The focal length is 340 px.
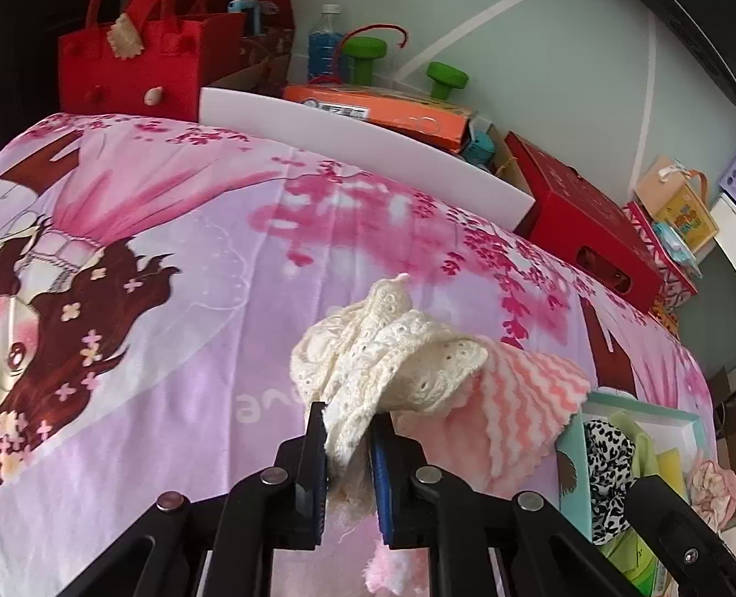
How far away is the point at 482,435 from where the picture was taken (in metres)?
0.15

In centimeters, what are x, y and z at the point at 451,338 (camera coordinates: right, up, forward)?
(2.9, -1.3, 11.3)

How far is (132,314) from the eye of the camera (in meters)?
0.15

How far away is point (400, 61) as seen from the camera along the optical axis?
512mm

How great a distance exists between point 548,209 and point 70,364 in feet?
1.71

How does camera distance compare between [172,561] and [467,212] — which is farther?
[467,212]

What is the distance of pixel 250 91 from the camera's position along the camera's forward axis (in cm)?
42.5

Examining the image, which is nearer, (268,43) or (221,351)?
(221,351)

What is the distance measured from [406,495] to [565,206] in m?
0.47

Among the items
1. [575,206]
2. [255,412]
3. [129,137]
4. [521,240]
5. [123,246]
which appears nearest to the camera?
[255,412]

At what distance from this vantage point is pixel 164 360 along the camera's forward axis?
0.480 ft

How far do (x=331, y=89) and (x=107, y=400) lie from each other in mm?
422

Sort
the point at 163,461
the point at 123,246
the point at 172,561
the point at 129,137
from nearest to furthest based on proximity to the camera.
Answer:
the point at 172,561 → the point at 163,461 → the point at 123,246 → the point at 129,137

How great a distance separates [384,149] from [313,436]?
0.32 metres

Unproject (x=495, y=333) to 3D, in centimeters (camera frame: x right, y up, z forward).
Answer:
(9.7, -2.5, 24.1)

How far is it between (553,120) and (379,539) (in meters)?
0.73

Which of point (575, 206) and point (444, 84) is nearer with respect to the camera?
point (575, 206)

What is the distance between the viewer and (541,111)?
0.53 m

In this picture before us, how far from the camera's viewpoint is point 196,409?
0.14m

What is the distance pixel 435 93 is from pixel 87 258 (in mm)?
579

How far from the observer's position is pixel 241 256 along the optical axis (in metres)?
0.21

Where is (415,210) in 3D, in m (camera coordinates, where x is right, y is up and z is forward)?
(0.045, 0.084, 0.309)

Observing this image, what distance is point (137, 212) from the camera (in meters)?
0.20
